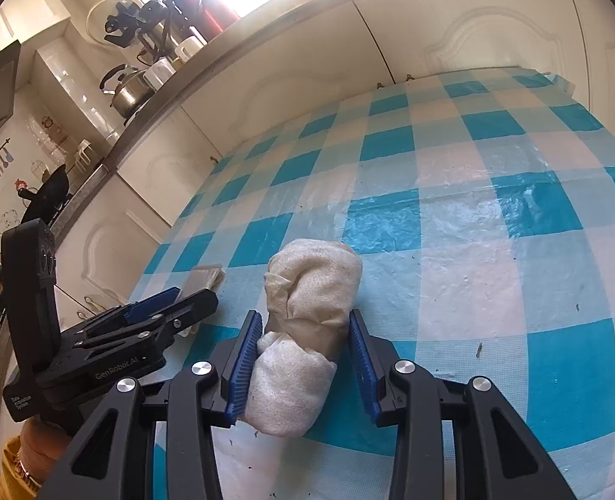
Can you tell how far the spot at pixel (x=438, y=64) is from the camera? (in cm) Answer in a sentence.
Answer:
Looking through the camera, the spot at pixel (x=438, y=64) is about 29.8 centimetres away.
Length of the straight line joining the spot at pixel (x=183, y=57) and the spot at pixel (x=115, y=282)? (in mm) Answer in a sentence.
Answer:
The direct distance between the spot at pixel (x=183, y=57) and the spot at pixel (x=115, y=282) works out to 696 millimetres.
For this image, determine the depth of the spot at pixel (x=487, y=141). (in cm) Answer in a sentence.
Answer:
Relative to the camera, the spot at pixel (x=487, y=141) sits at a depth of 17.2 centimetres.
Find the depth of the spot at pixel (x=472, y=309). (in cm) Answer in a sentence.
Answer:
The z-distance from the camera to the spot at pixel (x=472, y=309) is 10.8 centimetres.
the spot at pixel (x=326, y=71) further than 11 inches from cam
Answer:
Yes
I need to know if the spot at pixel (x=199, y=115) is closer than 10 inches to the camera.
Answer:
No
